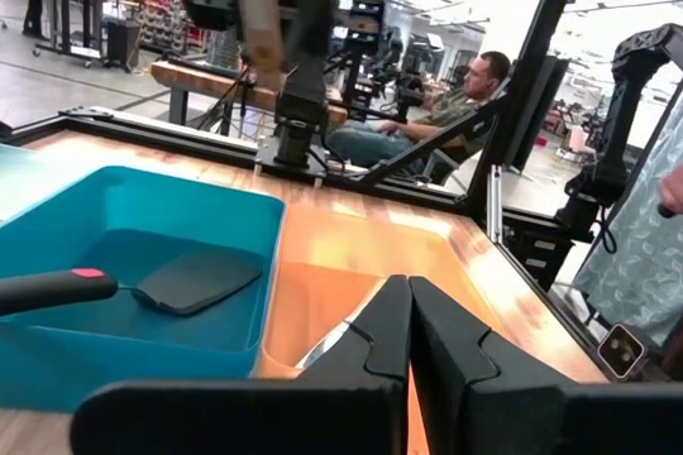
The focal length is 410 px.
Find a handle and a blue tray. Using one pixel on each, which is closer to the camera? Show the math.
Handle: at (6, 296), depth ~ 21.2 cm
Blue tray: at (130, 216), depth ~ 44.8 cm
Compare the depths: 21.2 < 44.8
Answer: handle
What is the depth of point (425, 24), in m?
3.474
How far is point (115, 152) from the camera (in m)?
0.673
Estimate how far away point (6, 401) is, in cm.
24.1
